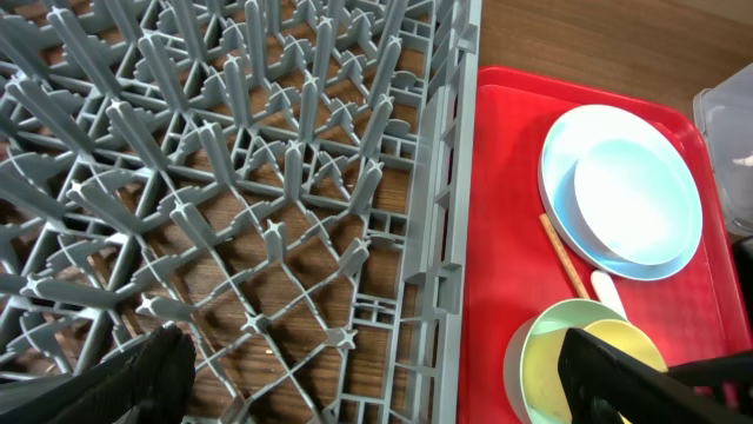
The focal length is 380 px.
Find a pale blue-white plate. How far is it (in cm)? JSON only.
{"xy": [559, 177], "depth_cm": 37.3}
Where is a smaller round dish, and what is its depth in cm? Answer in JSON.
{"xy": [637, 193], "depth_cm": 36.8}
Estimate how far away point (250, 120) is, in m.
0.309
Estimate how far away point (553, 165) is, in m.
0.376
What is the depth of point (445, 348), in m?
0.210
